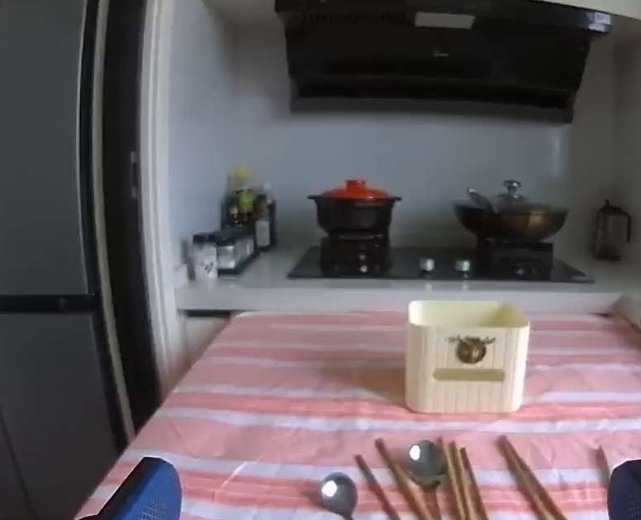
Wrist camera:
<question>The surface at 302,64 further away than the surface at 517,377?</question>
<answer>yes</answer>
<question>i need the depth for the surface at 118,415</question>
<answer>approx. 3.8 feet</answer>
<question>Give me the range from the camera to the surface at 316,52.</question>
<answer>approx. 4.6 feet</answer>
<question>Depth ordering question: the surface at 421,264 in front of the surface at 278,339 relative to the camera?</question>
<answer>no</answer>
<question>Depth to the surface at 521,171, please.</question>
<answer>approx. 5.1 feet</answer>
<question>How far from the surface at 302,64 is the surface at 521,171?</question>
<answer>approx. 2.5 feet</answer>
